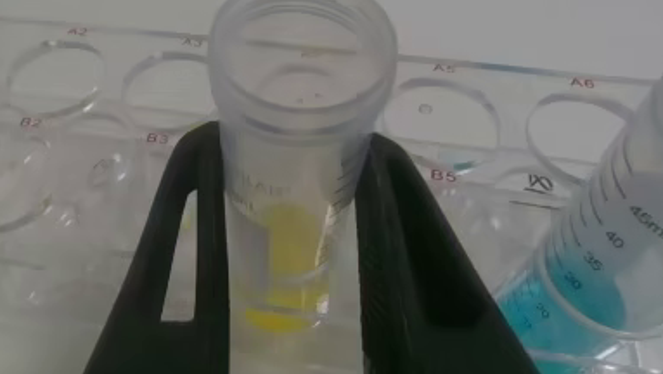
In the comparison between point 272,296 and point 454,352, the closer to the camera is point 454,352.
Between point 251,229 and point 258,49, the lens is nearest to point 258,49.
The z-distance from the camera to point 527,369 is 8 centimetres.
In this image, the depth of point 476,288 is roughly 9 centimetres.
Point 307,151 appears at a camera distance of 11 centimetres.
